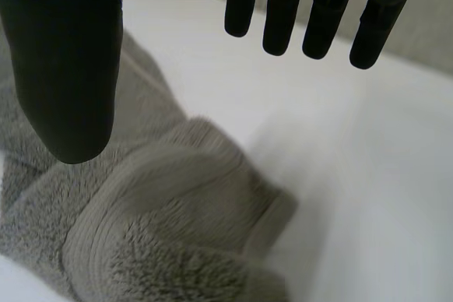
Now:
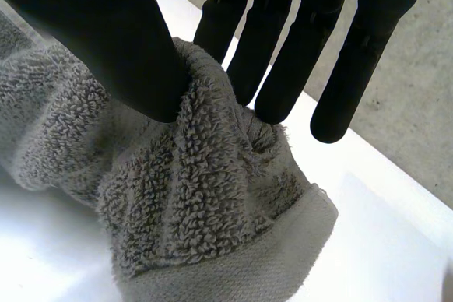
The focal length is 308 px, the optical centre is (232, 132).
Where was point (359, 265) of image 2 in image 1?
[414, 183]
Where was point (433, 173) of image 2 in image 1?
out of view
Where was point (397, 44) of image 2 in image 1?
out of view
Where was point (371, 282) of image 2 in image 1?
[433, 196]
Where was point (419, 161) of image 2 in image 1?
[440, 50]
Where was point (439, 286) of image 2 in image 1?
out of view
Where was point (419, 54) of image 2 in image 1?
out of view
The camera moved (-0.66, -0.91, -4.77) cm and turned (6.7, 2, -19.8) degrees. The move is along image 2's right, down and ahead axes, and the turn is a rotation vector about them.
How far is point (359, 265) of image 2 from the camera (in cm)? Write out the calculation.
In image 1: (414, 183)
Lens distortion: small
Without the rotation = (414, 183) rotated by (-6.7, -2, 19.8) degrees = (372, 278)
Disparity in x = 372 - 359 = 13 px
Pixels from centre = 372 - 232 = 140 px
Depth = (focal length * move right - pixels from centre * move ahead) / disparity = (308 * (-0.66) - 140 * (-4.77)) / 13 = (-203.28 - (-667.8)) / 13 = 464.52 / 13 = 35.7 cm
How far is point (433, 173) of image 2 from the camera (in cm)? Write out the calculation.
In image 1: out of view, so can't triangulate
Depth by eye ≈ 59.6 cm
